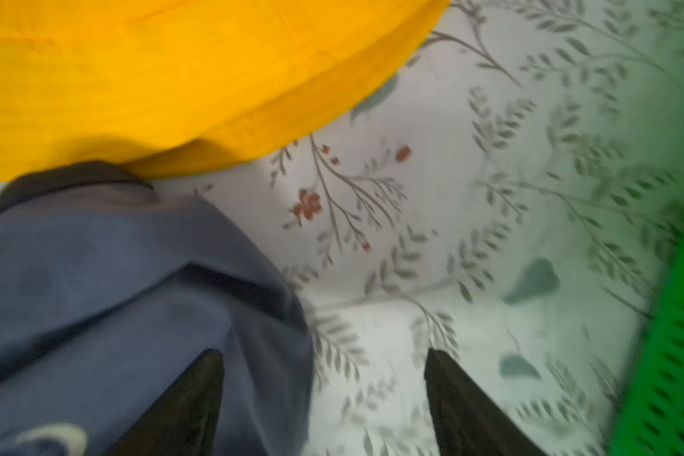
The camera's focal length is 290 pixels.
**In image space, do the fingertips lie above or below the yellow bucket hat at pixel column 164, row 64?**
below

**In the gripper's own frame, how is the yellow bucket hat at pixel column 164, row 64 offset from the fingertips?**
left by 2.6 in, then up by 3.3 in, then forward by 2.5 in

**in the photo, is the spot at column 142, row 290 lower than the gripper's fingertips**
no

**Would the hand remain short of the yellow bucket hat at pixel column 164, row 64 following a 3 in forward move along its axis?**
no

